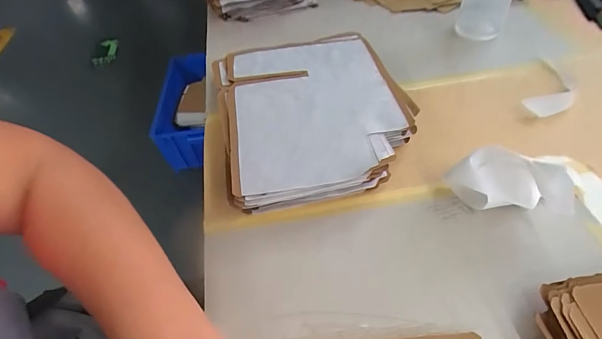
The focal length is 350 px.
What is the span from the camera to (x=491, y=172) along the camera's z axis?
0.329 m

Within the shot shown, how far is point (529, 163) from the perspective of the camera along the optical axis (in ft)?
1.006

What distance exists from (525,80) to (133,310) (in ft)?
1.625

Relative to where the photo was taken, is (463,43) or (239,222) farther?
(463,43)

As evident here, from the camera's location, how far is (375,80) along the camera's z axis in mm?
424

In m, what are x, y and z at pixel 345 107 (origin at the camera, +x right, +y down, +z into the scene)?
(0.051, -0.070, 0.398)

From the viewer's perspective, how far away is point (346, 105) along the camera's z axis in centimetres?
39.9

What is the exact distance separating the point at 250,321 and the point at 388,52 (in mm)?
410

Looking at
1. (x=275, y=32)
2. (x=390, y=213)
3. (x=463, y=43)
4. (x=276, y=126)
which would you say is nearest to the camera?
(x=390, y=213)

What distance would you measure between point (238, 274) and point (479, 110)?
34.5 centimetres

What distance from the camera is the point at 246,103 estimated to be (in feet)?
1.335

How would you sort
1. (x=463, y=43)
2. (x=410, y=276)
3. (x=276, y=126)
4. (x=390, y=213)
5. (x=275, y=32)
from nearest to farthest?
1. (x=410, y=276)
2. (x=390, y=213)
3. (x=276, y=126)
4. (x=463, y=43)
5. (x=275, y=32)

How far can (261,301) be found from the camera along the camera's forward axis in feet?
0.963

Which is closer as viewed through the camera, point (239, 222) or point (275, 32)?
point (239, 222)

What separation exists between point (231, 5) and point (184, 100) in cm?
92.6

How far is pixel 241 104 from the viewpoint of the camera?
40.7cm

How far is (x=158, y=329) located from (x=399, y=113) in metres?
0.303

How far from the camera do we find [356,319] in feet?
0.929

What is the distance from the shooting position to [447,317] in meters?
0.281

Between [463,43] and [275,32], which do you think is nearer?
[463,43]

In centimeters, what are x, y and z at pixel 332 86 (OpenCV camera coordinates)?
(3.8, -10.0, 42.1)

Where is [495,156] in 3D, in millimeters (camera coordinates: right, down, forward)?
(180, -12, 324)

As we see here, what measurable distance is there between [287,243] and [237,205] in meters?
0.060
